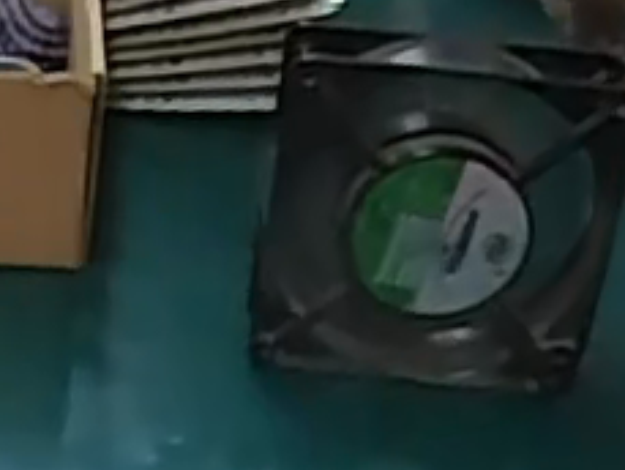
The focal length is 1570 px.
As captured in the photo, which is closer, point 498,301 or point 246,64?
point 498,301

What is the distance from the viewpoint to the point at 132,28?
732 mm

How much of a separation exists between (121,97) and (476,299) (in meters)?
0.25

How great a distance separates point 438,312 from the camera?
56.9 centimetres

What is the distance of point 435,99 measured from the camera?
1.781ft

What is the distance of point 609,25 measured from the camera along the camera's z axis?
114.2 centimetres

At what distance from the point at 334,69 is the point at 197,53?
231 millimetres

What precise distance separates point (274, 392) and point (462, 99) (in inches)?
4.73

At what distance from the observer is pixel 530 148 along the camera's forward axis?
0.55 metres

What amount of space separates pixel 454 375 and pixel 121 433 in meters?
0.13

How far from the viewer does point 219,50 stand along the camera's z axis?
74.2 cm

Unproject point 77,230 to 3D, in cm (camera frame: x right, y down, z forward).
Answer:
(-9.0, -0.2, 59.7)

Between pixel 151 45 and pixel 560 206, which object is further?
pixel 151 45

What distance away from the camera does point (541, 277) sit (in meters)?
0.58

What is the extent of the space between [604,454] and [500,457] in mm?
38

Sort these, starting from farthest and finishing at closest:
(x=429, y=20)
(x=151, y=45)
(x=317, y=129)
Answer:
(x=429, y=20) > (x=151, y=45) > (x=317, y=129)

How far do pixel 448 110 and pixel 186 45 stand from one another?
229 millimetres

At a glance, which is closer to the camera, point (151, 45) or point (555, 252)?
point (555, 252)

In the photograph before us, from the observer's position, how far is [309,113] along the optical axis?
1.762 ft

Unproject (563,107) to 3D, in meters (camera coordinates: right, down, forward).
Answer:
(0.084, -0.043, 0.548)

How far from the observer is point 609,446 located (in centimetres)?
56.3

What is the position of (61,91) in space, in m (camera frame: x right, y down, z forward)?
(-0.091, -0.052, 0.565)

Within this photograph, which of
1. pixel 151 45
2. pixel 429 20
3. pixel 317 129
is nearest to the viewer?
pixel 317 129
